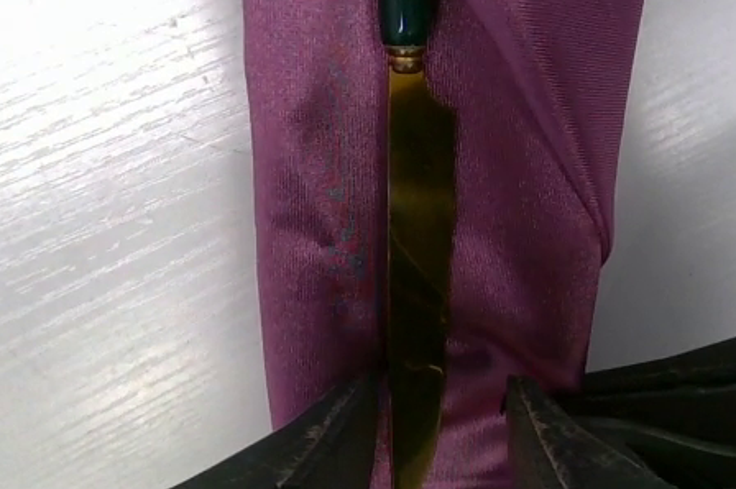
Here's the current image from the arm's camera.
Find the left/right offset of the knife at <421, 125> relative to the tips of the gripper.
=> Left: 0.3 cm.
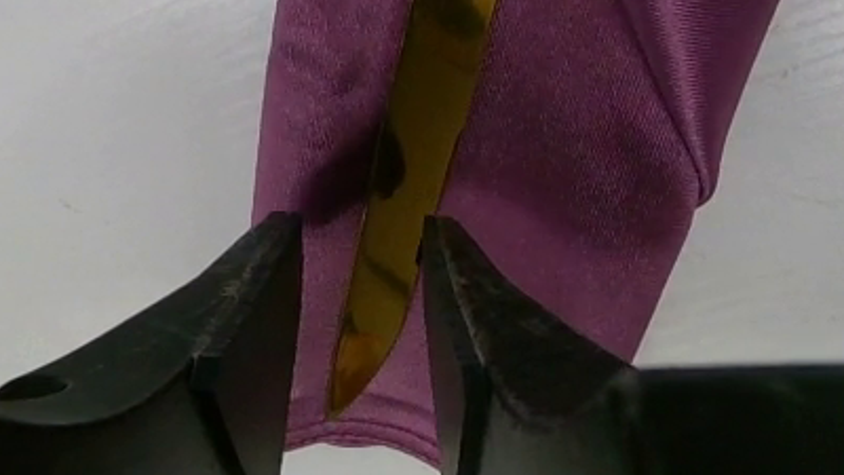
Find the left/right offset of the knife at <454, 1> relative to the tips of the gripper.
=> Right: 1.7 cm.
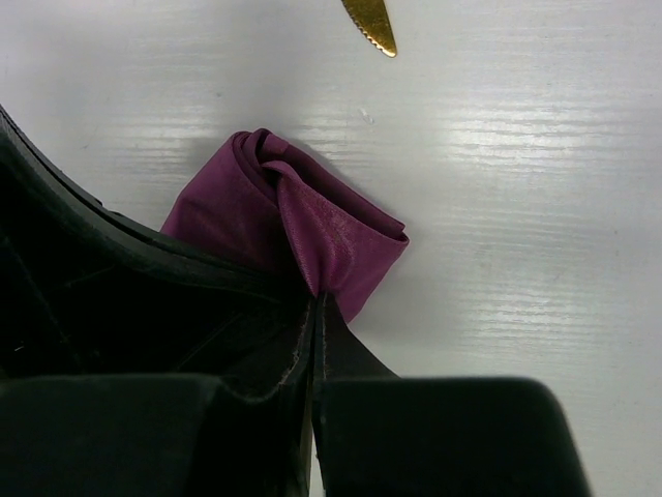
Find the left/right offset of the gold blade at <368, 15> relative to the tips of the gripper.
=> Right: 1.9 cm.
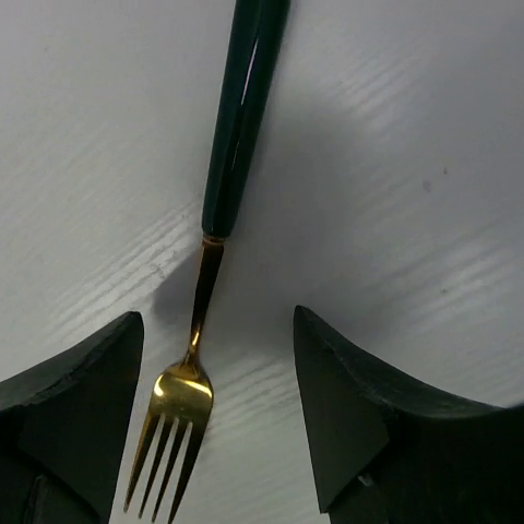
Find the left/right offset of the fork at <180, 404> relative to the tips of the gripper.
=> Left: 1.5 cm.
